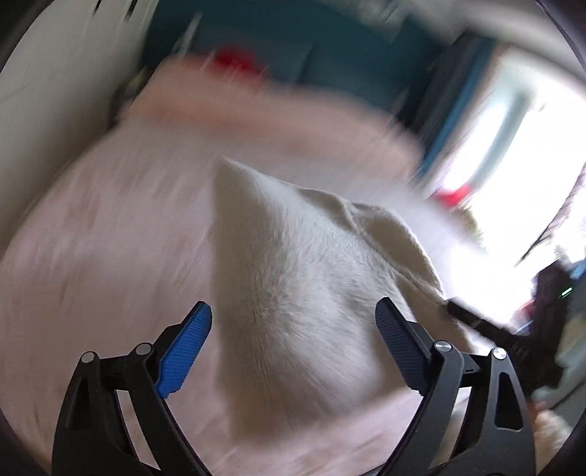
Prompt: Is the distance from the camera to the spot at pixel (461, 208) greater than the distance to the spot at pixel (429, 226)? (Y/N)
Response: Y

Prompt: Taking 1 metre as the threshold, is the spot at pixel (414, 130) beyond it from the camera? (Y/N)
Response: Y

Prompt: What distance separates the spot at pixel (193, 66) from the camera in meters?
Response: Roughly 0.85 metres.

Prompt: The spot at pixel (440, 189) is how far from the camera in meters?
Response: The depth is 1.80 metres.

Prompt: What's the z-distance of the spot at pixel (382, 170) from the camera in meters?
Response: Roughly 1.31 metres.

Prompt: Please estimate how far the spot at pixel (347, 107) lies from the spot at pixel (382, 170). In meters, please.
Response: Straight line: 0.54 metres.

